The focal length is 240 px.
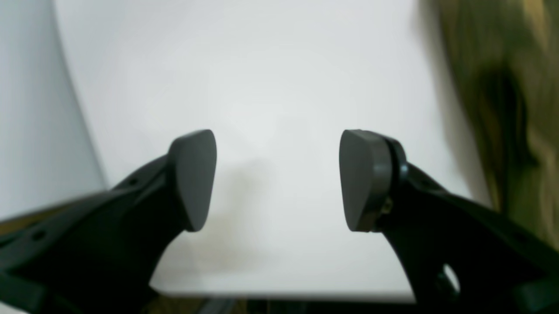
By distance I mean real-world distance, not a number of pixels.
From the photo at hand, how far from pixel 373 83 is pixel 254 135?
0.10 meters

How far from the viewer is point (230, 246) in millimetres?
238

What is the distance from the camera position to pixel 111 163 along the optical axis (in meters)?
0.30

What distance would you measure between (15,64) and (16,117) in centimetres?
7.3

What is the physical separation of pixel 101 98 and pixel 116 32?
0.269 ft

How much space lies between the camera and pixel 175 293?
29.1cm

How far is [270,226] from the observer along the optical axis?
0.701ft

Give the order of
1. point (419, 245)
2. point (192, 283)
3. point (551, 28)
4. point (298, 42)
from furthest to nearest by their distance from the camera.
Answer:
point (192, 283)
point (298, 42)
point (551, 28)
point (419, 245)

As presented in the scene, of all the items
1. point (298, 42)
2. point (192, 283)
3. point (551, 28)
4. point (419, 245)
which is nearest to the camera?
point (419, 245)

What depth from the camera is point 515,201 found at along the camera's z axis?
13.8cm

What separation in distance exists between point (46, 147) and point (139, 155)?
0.21 metres

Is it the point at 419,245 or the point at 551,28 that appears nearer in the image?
the point at 419,245

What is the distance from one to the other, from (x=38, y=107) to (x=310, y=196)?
424 millimetres

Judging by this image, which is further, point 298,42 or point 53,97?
point 53,97

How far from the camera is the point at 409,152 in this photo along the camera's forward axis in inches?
6.21

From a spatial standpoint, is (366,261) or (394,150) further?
(366,261)

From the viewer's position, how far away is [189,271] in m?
0.27

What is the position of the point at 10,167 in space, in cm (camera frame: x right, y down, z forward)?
(-39.0, 1.2, 33.0)

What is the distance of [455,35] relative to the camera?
0.445ft

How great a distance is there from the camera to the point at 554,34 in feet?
0.38

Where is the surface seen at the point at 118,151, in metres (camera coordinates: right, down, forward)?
(-0.204, -0.010, 0.290)

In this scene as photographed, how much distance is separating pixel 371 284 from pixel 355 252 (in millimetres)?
28

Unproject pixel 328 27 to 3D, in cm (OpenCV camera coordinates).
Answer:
(3.1, -9.2, 16.4)
